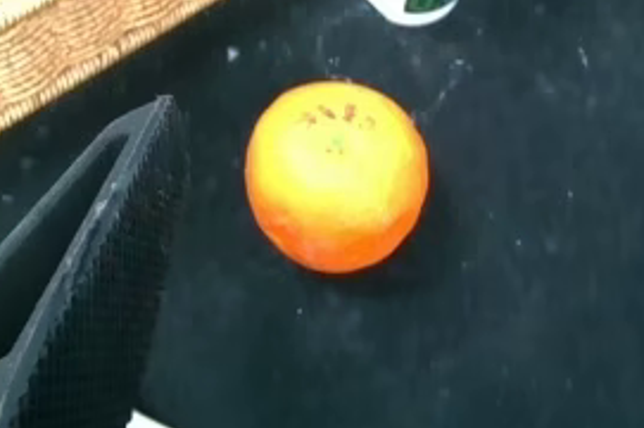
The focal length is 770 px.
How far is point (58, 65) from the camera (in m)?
0.33
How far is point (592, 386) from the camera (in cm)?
32.2
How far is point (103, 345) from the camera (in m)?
0.09
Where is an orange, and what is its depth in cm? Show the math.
Pixel: (338, 177)
Edges: (336, 82), (336, 272)
Size in the image = 272 - 82 = 190 px
Real size ≈ 7.3 cm
Depth = focal length · real size / size in the image = 770 · 7.3 / 190 = 29.6 cm
